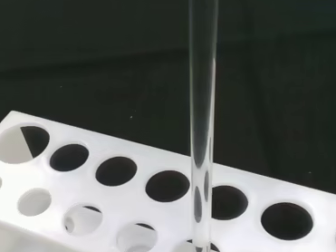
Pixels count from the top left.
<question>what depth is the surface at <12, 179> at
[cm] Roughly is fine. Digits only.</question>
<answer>28</answer>
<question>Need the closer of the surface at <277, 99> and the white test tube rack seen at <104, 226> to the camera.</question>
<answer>white test tube rack seen at <104, 226></answer>
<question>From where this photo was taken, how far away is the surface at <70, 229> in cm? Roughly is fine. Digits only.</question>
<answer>26</answer>
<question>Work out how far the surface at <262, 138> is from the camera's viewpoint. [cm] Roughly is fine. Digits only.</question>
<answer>41</answer>
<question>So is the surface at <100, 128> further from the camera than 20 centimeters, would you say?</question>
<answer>yes</answer>
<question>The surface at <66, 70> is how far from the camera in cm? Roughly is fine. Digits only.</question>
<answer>49</answer>
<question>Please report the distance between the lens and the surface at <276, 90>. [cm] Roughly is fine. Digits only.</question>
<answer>45</answer>
